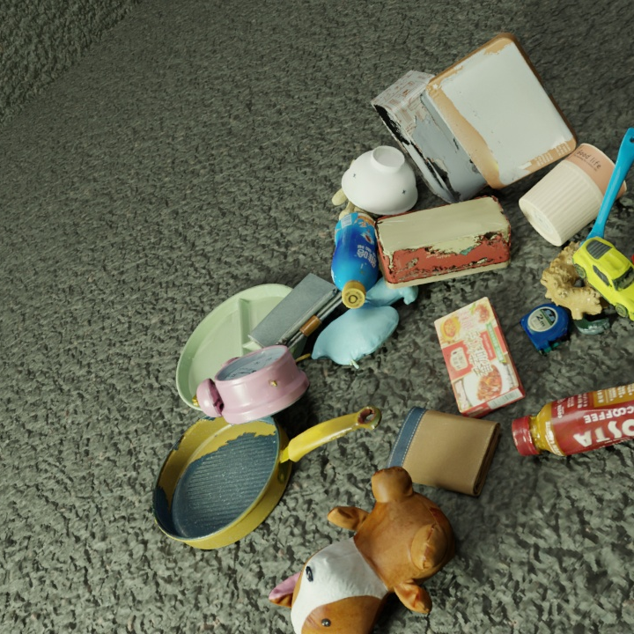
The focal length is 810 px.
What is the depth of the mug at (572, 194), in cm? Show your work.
Endpoints: (534, 229), (610, 159)
Physical span ~ 13.1 cm
Apparent span = sqrt((610 - 534)**2 + (229 - 159)**2) = 103 px
Depth = focal length * physical span / apparent span = 810 * 13.1 / 103 = 103.0 cm
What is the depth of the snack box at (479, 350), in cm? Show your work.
Endpoints: (456, 310), (493, 410)
Physical span ~ 12.7 cm
Apparent span = sqrt((493 - 456)**2 + (410 - 310)**2) = 107 px
Depth = focal length * physical span / apparent span = 810 * 12.7 / 107 = 96.1 cm
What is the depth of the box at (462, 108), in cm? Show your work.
Endpoints: (409, 159), (540, 78)
Physical span ~ 20.7 cm
Apparent span = sqrt((540 - 409)**2 + (159 - 78)**2) = 154 px
Depth = focal length * physical span / apparent span = 810 * 20.7 / 154 = 108.9 cm
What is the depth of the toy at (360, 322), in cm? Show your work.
Endpoints: (335, 363), (415, 286)
Physical span ~ 14.8 cm
Apparent span = sqrt((415 - 335)**2 + (363 - 286)**2) = 111 px
Depth = focal length * physical span / apparent span = 810 * 14.8 / 111 = 108.0 cm
